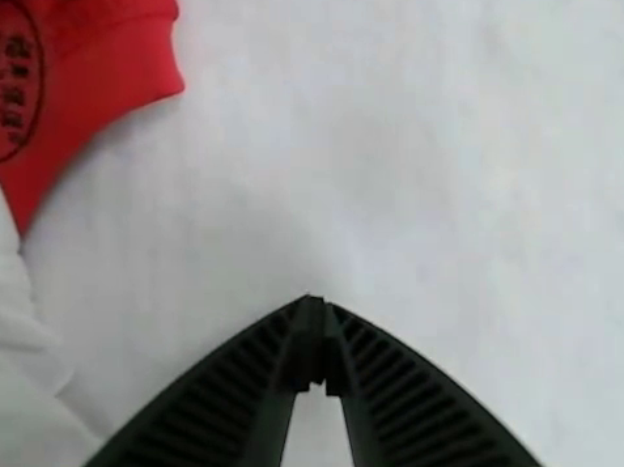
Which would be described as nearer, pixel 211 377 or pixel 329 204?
pixel 211 377

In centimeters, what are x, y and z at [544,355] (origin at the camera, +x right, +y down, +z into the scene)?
(5.0, 2.6, 12.3)

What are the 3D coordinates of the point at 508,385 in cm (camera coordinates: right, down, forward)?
(4.2, 3.3, 12.5)

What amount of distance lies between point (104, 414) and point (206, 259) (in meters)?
0.044

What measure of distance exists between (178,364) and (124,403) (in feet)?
0.054

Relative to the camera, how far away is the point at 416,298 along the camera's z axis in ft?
0.414

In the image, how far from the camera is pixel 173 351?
5.36 inches

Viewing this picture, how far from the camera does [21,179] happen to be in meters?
0.124

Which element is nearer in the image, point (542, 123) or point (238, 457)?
point (238, 457)

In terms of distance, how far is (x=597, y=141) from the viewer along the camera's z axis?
0.115m

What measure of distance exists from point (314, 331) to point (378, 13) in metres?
0.065

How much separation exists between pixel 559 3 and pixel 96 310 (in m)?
0.118

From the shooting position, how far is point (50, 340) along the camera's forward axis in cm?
13.5

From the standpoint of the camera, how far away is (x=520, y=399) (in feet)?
0.412

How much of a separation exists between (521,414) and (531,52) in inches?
2.99

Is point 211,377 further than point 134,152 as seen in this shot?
No

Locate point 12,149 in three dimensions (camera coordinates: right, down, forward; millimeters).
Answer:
(-59, -16, 121)

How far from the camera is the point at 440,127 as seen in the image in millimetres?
120

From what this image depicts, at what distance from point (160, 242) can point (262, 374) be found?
0.143 feet

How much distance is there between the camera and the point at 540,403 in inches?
4.92

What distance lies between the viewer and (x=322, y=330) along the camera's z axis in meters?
0.122
